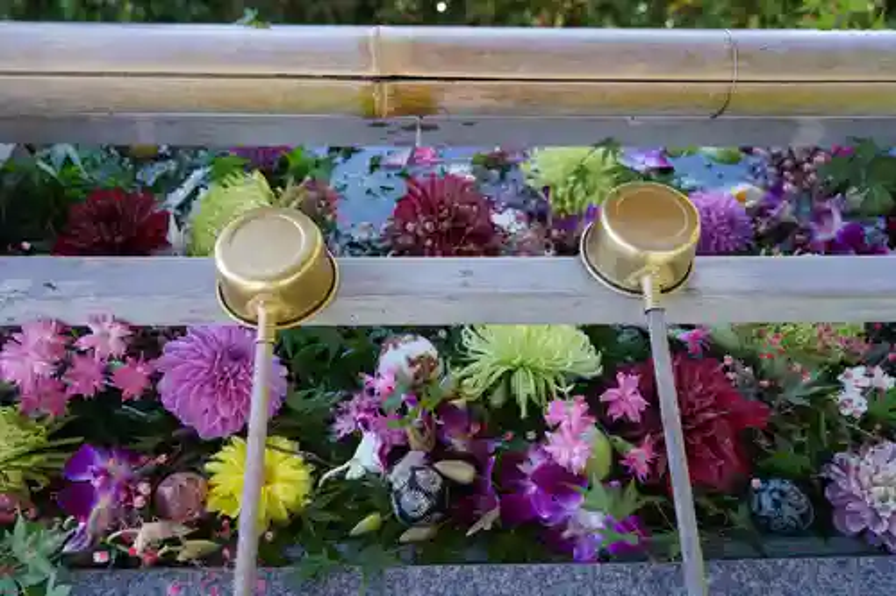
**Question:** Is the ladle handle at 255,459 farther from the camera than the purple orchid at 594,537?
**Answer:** nope

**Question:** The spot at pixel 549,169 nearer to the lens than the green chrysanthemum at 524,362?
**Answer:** nope

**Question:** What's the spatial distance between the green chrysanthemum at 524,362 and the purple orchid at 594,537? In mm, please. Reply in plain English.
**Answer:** The green chrysanthemum at 524,362 and the purple orchid at 594,537 are 173 millimetres apart.

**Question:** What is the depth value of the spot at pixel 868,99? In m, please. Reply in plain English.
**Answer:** The z-distance from the camera to the spot at pixel 868,99 is 1.122 metres.

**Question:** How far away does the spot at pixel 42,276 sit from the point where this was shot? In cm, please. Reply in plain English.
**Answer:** Looking through the camera, the spot at pixel 42,276 is about 110.7 centimetres away.

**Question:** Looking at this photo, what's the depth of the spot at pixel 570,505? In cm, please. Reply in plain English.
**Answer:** The range from the camera to the spot at pixel 570,505 is 121.7 centimetres.

